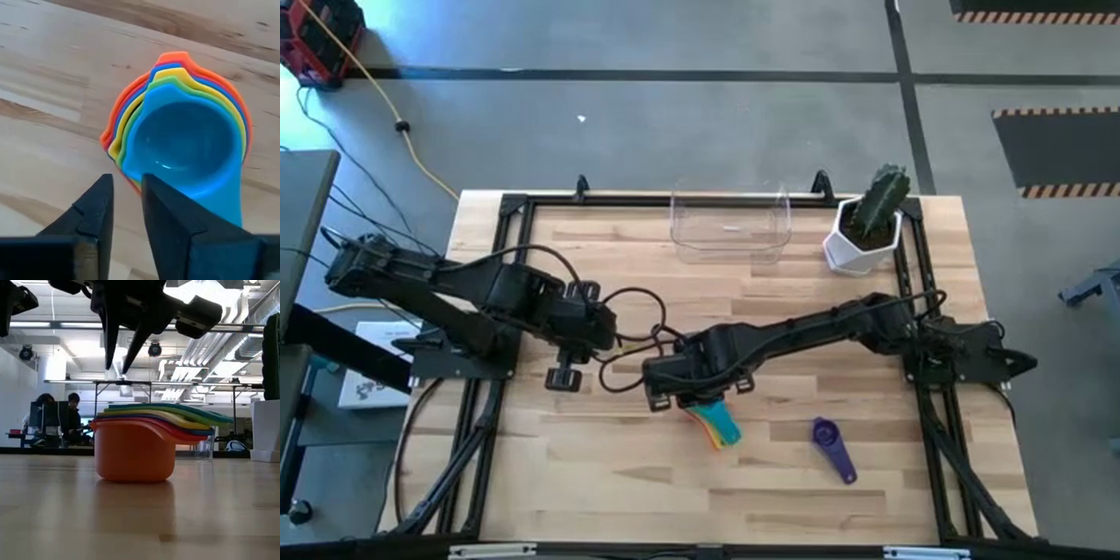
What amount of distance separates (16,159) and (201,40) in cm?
19.6

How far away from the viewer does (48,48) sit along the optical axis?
7.95 inches

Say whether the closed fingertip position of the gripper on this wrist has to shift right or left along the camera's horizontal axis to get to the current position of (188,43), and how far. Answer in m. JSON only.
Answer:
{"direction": "right", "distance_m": 0.039}

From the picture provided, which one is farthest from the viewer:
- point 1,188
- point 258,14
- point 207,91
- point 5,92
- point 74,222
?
point 1,188

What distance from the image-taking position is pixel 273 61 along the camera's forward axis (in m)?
0.193

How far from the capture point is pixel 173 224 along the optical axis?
7.1 centimetres

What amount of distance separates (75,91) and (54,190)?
10.2 cm

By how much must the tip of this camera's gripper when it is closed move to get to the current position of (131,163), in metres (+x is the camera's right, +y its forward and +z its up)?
(-0.001, 0.041, 0.005)

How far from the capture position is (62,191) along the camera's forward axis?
0.799 feet

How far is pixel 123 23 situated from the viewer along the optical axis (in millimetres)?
192

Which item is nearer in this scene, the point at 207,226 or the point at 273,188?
the point at 207,226

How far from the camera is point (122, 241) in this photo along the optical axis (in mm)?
255

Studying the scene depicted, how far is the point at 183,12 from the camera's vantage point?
0.613ft

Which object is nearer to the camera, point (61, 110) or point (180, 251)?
point (180, 251)

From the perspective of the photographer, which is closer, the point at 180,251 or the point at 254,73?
the point at 180,251

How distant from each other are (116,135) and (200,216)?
88mm

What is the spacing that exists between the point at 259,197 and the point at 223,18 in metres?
0.146

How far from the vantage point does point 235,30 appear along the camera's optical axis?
0.616 ft

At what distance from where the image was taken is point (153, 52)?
0.197 metres

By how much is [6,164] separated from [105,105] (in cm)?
12.1

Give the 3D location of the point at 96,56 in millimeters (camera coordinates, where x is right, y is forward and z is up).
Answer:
(-35, 201, 66)

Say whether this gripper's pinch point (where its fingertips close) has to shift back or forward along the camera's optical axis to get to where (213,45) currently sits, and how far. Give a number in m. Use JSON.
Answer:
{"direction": "forward", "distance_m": 0.083}

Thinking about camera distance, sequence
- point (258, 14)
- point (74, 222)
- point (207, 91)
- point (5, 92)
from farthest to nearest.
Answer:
1. point (5, 92)
2. point (258, 14)
3. point (207, 91)
4. point (74, 222)

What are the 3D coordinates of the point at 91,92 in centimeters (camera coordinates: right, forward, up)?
(-4.0, 21.0, 3.9)

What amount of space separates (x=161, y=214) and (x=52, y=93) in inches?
6.65

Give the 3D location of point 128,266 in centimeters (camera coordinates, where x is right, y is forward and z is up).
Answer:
(-1.2, 26.4, -13.3)

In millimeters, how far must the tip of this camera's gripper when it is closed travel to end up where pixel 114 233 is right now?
163
